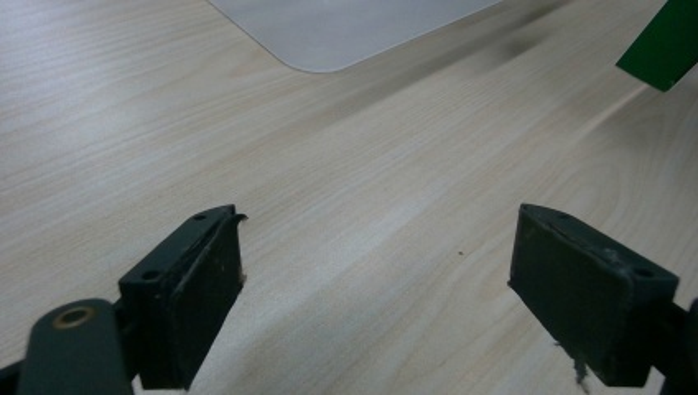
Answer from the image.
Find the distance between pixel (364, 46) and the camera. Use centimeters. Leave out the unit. 24.4
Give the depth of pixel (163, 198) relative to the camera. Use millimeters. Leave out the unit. 154
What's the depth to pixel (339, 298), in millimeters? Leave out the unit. 138
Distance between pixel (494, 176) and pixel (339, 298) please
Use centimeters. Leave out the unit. 10.6
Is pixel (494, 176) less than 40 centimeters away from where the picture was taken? Yes
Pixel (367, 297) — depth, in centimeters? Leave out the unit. 13.9
